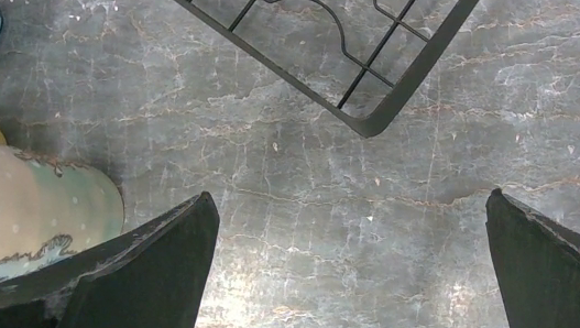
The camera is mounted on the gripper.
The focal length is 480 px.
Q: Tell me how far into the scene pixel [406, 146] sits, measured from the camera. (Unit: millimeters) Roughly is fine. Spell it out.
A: Three hundred two millimetres
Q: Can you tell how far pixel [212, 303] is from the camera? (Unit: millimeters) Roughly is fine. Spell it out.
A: Three hundred twenty-seven millimetres
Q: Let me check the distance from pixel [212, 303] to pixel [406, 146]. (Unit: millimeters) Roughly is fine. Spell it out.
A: One hundred sixty-four millimetres
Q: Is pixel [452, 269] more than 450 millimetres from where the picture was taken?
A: Nope
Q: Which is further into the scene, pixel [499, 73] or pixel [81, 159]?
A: Pixel [81, 159]
